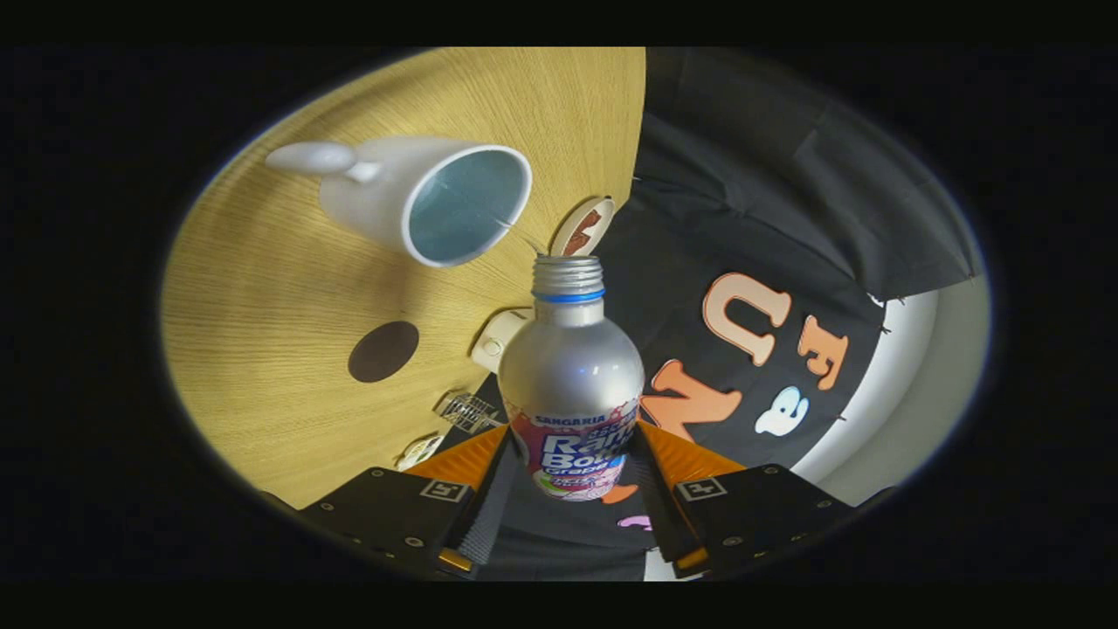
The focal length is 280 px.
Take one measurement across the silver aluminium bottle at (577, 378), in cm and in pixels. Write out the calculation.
True span ~ 6.1 cm
Edges: (499, 367), (642, 388)
Span in pixels = sqrt((642 - 499)**2 + (388 - 367)**2) = 145 px
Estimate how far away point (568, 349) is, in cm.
10.4
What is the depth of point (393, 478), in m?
0.07
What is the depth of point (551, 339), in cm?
10.7
